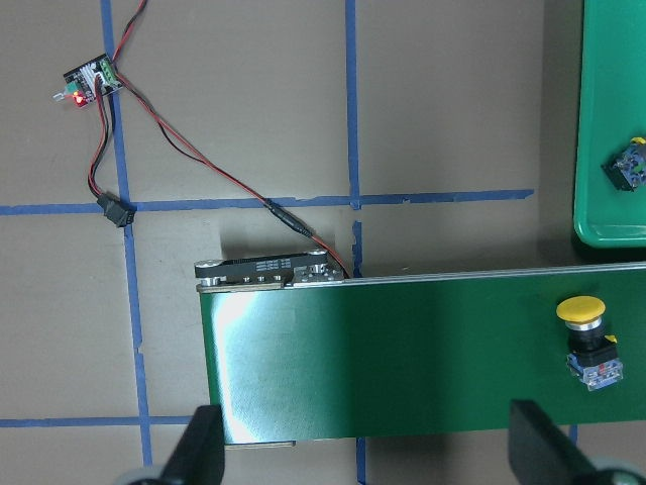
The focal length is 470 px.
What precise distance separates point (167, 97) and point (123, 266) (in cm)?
18.1

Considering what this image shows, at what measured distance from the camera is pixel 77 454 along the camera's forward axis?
52.6 centimetres

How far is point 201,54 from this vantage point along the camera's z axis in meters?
0.464

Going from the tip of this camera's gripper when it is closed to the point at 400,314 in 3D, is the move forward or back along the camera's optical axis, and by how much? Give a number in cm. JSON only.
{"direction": "forward", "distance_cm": 26.8}

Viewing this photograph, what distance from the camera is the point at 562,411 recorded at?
0.441 m

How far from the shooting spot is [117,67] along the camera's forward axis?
46.6 cm

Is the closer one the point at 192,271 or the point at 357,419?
the point at 357,419

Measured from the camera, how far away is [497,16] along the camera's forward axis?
0.460 metres

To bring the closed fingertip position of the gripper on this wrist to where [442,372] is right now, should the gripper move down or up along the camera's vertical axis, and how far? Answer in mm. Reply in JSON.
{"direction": "down", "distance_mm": 61}

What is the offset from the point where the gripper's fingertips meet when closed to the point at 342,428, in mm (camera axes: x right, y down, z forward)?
(4, 116, 281)

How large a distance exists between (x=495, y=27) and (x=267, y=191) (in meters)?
0.278

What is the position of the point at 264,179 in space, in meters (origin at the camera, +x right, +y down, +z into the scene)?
(-0.063, -0.067, 0.483)

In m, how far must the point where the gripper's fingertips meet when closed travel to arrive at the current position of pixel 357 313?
0.268

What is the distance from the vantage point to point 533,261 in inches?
19.55

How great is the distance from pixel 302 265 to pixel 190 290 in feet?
0.445

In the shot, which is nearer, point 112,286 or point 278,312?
point 278,312

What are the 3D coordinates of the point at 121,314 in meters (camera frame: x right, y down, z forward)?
(-0.219, 0.076, 0.503)

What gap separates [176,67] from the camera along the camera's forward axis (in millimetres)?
466

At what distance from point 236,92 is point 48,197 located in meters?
0.224

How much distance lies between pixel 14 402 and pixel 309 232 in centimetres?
38.0

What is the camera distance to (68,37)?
461mm

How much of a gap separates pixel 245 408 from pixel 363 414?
0.363 ft

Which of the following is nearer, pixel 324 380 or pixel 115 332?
pixel 324 380

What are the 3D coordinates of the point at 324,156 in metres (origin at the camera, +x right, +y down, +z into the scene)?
(-0.001, -0.090, 0.479)

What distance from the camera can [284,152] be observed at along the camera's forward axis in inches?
18.85
